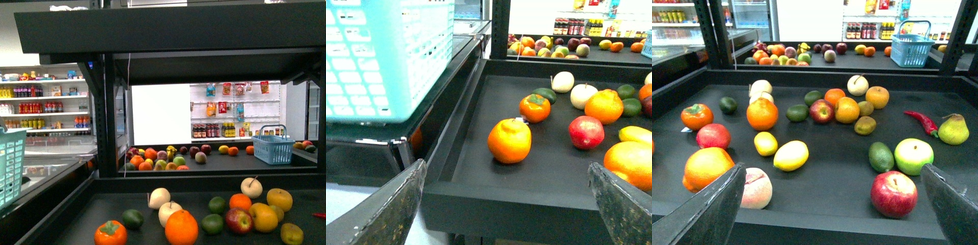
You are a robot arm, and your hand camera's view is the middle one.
> How far to go forward till I'm level with the orange @ (509, 140)? (Unit: centimetres) No need to be exact.
~28 cm
> How much left-right adjustment before the fingers are lined up with the orange @ (509, 140)? (Unit: centimetres) No need to be exact.
4 cm to the right
